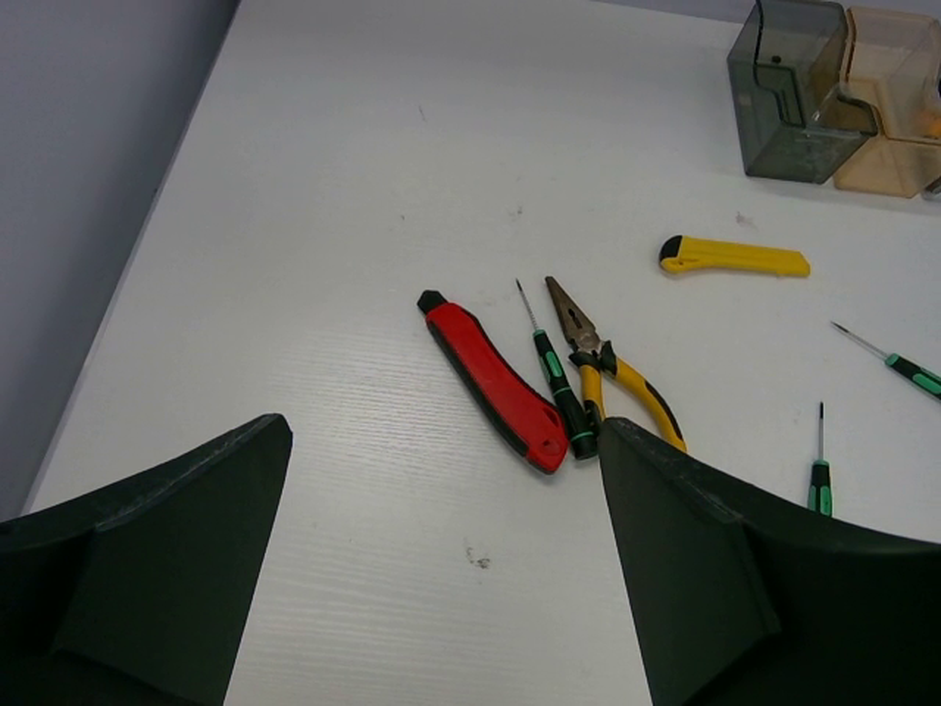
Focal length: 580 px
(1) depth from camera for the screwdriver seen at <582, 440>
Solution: 0.372m
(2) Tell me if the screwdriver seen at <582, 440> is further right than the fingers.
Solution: Yes
